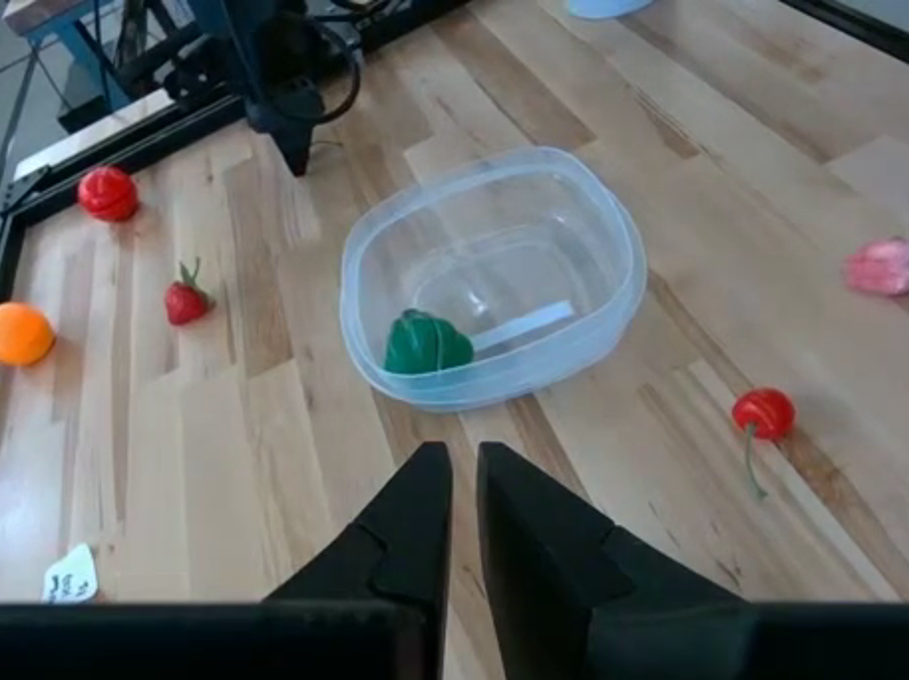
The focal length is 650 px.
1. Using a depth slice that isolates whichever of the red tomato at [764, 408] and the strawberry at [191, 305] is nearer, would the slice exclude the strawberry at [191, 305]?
Yes.
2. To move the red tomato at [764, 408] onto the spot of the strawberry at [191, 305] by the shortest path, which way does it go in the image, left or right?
Left.
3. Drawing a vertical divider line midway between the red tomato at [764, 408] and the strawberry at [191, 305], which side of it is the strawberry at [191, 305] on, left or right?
Left.
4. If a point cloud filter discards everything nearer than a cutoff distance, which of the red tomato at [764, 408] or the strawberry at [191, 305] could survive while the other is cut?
The strawberry.
